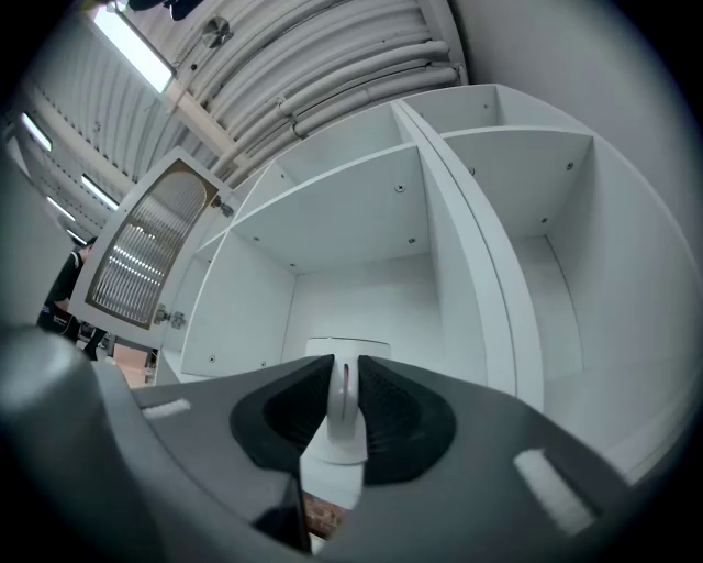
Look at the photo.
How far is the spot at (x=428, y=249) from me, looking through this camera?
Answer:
Around 34.3 centimeters
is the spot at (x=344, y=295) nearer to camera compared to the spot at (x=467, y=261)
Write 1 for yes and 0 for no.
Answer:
0
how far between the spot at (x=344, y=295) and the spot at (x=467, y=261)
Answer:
Around 33.1 centimeters
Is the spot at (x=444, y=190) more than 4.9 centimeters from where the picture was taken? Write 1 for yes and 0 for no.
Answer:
1
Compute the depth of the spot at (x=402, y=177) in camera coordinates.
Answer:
Around 20.7 centimeters
